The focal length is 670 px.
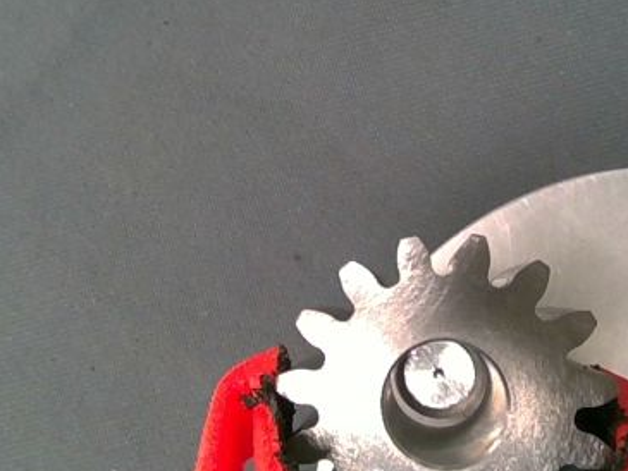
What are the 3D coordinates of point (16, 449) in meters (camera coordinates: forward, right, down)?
(0.146, -0.062, 0.045)

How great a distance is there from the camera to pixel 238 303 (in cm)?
14.2

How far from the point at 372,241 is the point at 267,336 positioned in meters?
0.029

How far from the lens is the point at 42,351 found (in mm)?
148

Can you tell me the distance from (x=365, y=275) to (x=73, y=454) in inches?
3.65

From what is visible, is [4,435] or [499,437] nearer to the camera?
[499,437]

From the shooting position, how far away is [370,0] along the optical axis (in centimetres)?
14.8

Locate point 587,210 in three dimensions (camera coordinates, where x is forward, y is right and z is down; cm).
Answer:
(12.2, 5.1, -0.5)

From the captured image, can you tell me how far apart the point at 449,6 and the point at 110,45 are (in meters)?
0.078

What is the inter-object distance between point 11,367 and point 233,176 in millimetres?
63

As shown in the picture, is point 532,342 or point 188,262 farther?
point 188,262

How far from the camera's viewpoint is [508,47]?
5.55 inches

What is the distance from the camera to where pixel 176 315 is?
0.144 m

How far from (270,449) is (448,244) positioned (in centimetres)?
5.9

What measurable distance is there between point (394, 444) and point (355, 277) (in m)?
0.020

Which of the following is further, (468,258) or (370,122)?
(370,122)

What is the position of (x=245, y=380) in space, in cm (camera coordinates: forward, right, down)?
(8.6, -0.9, 1.8)

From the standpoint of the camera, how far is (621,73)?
13.6 cm

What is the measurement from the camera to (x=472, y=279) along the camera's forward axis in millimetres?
79

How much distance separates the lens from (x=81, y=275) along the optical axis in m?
0.149

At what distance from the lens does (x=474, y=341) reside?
0.257ft
